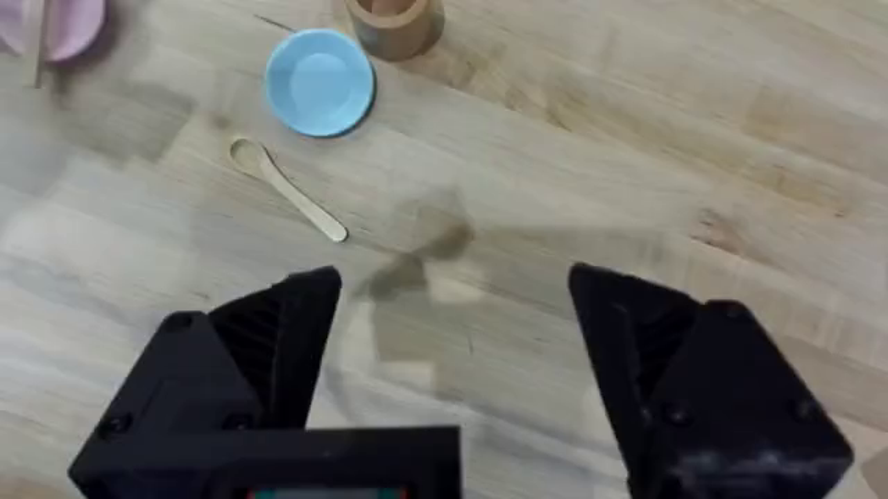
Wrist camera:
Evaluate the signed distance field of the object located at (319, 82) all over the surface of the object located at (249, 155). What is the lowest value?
24 millimeters

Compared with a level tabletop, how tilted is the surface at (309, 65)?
3 deg

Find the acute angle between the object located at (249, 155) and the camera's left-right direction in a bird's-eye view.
45 deg

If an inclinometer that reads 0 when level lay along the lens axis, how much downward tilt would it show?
88 deg

